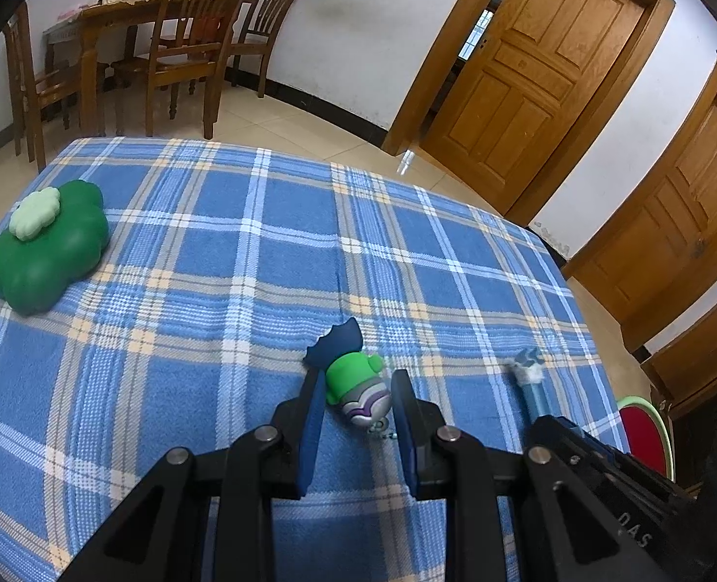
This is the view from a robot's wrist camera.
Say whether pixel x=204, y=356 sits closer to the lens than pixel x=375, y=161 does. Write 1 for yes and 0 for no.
1
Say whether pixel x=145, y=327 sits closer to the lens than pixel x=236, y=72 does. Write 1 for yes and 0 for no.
1
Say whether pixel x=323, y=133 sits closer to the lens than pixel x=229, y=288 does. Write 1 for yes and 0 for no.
0
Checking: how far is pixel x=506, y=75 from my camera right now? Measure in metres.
Seen from the camera, pixel x=506, y=75 lies at a depth of 1.33 m.
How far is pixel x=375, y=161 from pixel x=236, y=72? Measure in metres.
The straight-line distance between pixel x=375, y=161 and pixel x=236, y=72 is 1.38 m.
